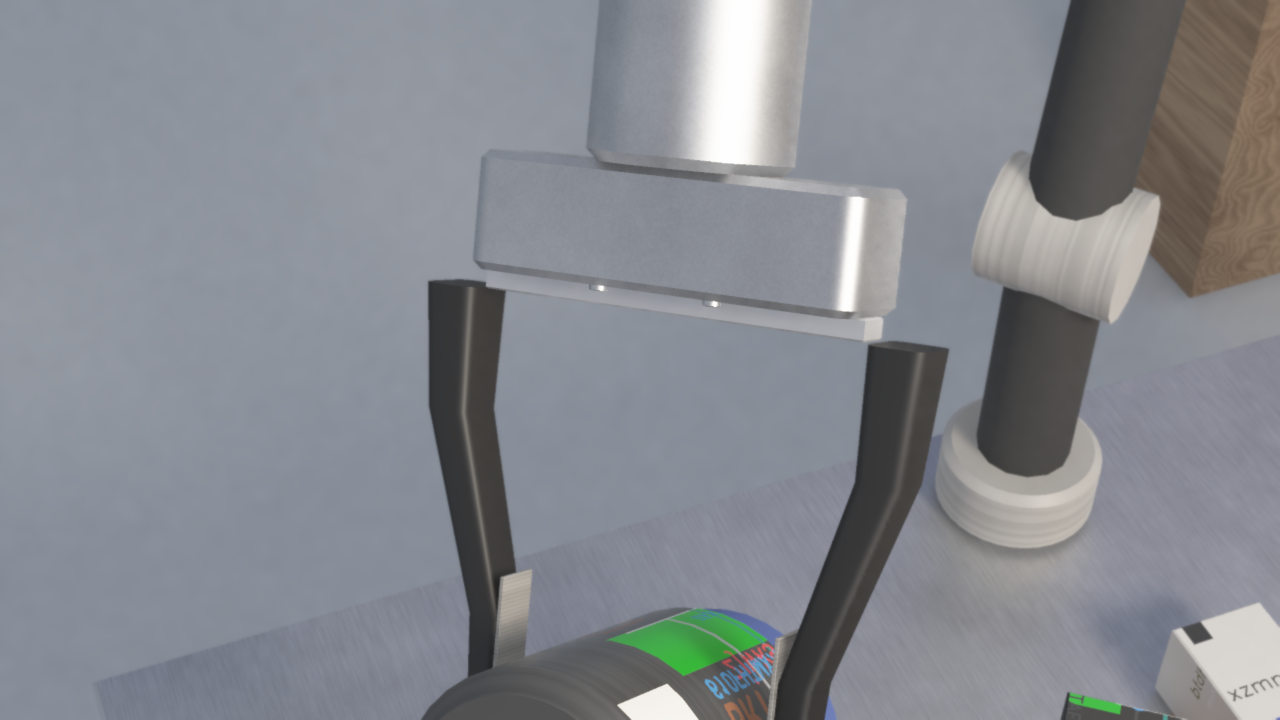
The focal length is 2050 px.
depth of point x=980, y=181 approx. 7.6 ft
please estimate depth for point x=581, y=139 approx. 7.8 ft
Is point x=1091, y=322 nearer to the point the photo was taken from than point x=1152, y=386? yes
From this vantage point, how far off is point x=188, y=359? approx. 6.9 ft
